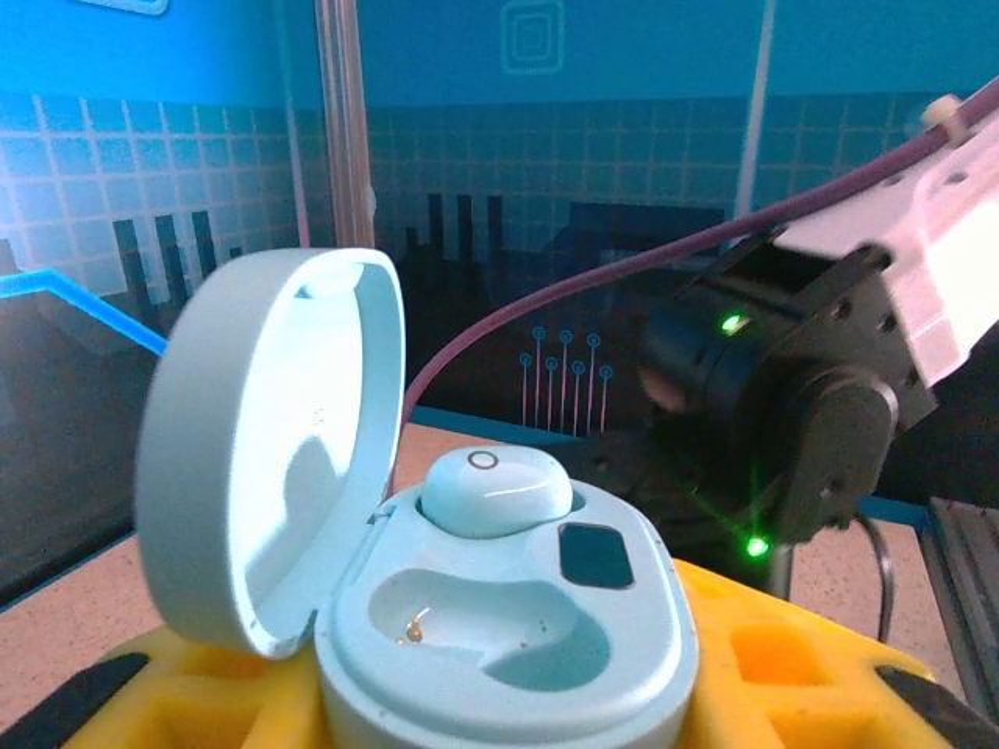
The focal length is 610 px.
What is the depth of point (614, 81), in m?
0.649
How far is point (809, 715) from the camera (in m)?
0.053
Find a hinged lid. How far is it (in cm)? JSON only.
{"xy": [266, 453], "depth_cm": 6.9}
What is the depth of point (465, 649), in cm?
6.1
